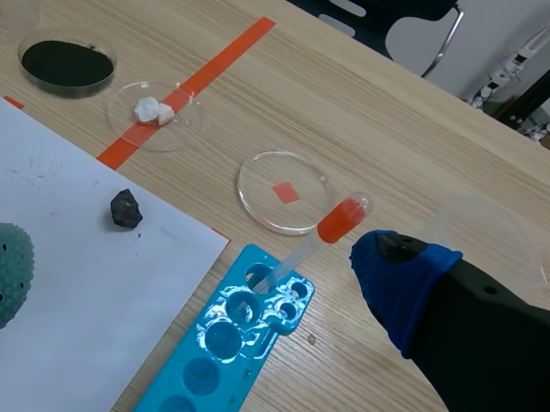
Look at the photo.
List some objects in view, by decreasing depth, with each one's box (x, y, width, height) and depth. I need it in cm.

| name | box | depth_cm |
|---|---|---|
| clear petri dish | [417, 196, 130, 99] | 40.2 |
| petri dish with black powder | [18, 27, 99, 71] | 37.6 |
| clear petri dish | [107, 81, 97, 71] | 36.5 |
| clear petri dish | [238, 150, 96, 85] | 36.4 |
| white rock | [159, 102, 16, 24] | 36.4 |
| white rock | [134, 97, 26, 27] | 35.9 |
| black rock | [110, 189, 33, 40] | 29.8 |
| plastic pipette | [253, 193, 120, 100] | 16.2 |

